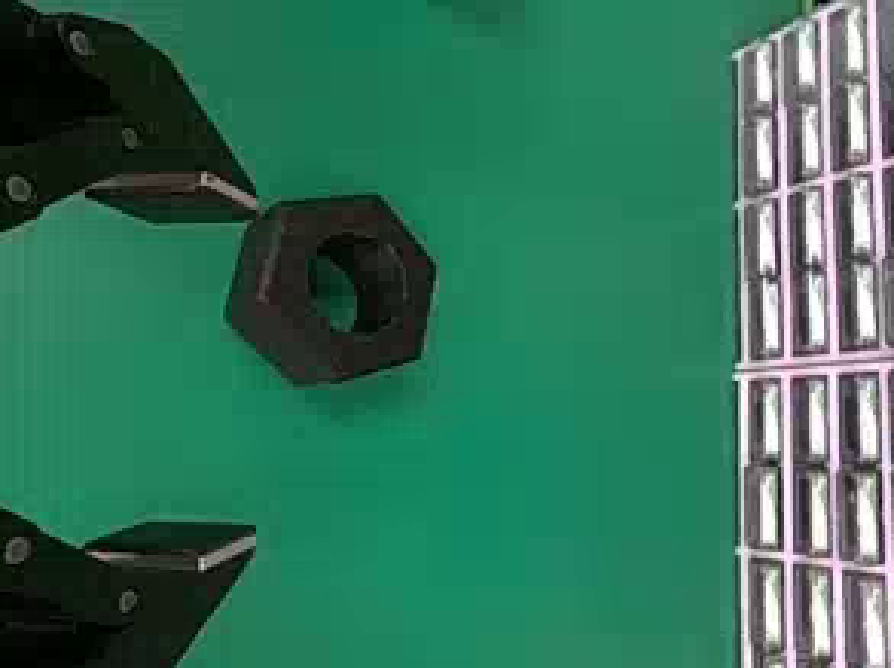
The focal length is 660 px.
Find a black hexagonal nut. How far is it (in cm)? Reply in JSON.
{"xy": [349, 233], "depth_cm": 31.1}
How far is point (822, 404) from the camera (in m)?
0.559
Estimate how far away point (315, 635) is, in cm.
34.1
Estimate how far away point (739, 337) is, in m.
0.630
